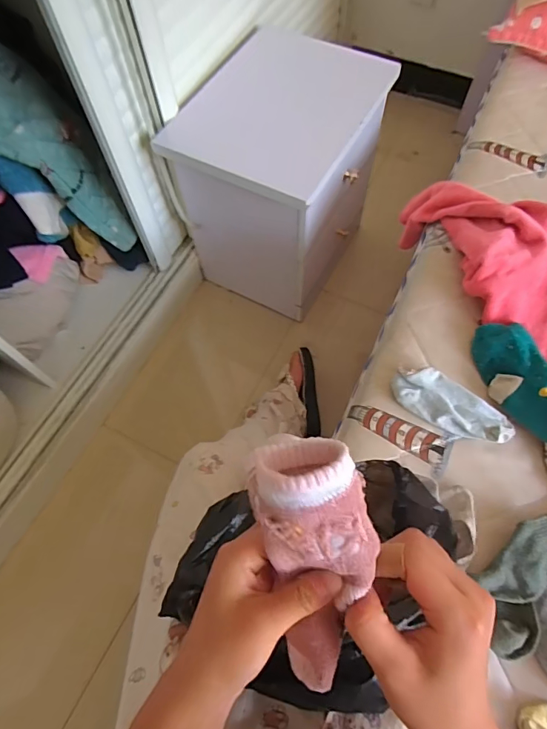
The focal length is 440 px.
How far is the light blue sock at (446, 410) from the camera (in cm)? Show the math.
Edges: (397, 373), (505, 442)
Actual size: about 17.8 cm
Size in the image = sqrt((505 - 397)^2 + (442 - 373)^2) = 128 px
Distance = focal length * actual size / size in the image = 440 * 17.8 / 128 = 61.2 cm
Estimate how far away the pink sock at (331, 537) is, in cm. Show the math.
Edges: (271, 440), (331, 686)
Actual size: about 14.6 cm
Size in the image = sqrt((331 - 271)^2 + (686 - 440)^2) = 253 px
Distance = focal length * actual size / size in the image = 440 * 14.6 / 253 = 25.4 cm
